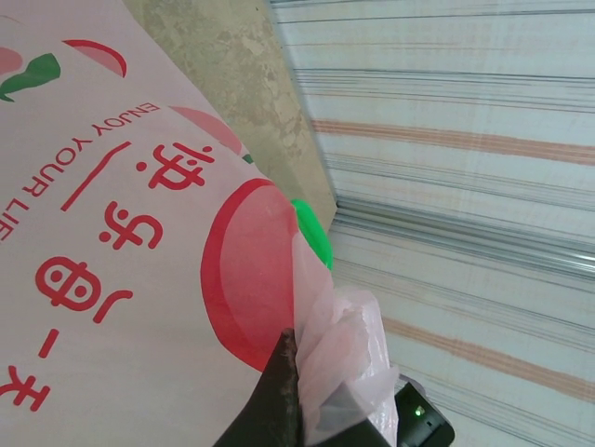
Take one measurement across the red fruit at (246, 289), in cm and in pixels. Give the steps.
Actual size ≈ 7.8 cm
Endpoints: (242, 360), (253, 179)
Size in the image = √((253 - 242)² + (360 - 179)²) = 181 px
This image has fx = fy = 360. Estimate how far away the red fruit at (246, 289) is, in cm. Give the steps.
Distance from the camera = focal length × actual size / size in the image = 360 × 7.8 / 181 = 15.5 cm
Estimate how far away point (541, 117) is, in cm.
52.6
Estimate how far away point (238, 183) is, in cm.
16.5
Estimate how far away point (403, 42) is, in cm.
50.3
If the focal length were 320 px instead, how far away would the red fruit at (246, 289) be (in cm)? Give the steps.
Distance from the camera = focal length × actual size / size in the image = 320 × 7.8 / 181 = 13.8 cm
